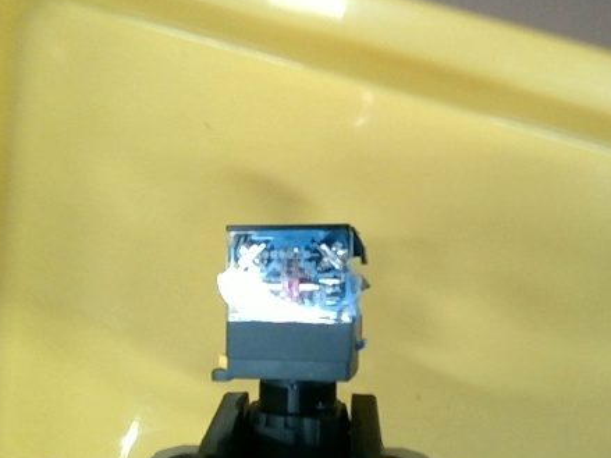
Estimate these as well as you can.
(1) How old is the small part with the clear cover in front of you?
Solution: I can't tell its age from a photo.
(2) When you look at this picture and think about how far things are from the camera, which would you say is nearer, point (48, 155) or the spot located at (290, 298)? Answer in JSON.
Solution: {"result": "spot located at (290, 298)"}
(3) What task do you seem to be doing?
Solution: I seem to be picking up or placing a small part with a clear cover in a yellow tray.
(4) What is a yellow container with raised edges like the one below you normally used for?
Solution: Holding or carrying items
